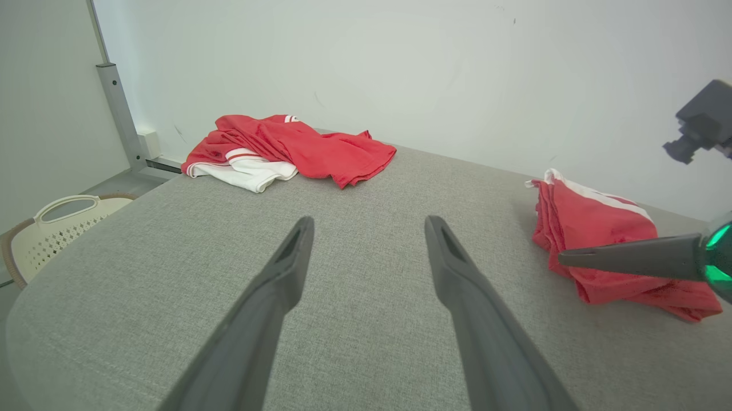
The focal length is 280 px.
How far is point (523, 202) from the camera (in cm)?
38.1
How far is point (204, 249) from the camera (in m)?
0.263
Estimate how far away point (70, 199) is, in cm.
57.1
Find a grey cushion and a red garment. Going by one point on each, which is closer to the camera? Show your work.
Grey cushion: pixel (120, 309), depth: about 21.2 cm
Red garment: pixel (349, 157), depth: about 39.5 cm
Comparison: 21.2 < 39.5
Answer: grey cushion
